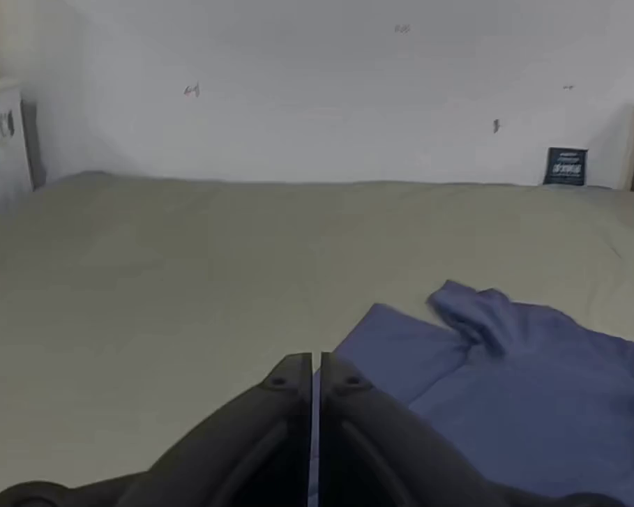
Depth check: is pixel (8, 404) in front of pixel (321, 110) from the camera's point of view?
Options: Yes | No
Answer:
Yes
Depth check: is pixel (133, 89) in front of pixel (511, 418) from the camera's point of view?
Options: Yes | No
Answer:
No
Depth check: is pixel (5, 337) in front of pixel (518, 5) from the camera's point of view?
Options: No | Yes
Answer:
Yes
Find the depth of pixel (570, 74).
Options: 59cm | 188cm | 106cm
Answer:
106cm
Pixel (511, 418) to pixel (133, 89), how far?
Options: 542cm | 1117cm | 128cm | 263cm
Answer:
128cm
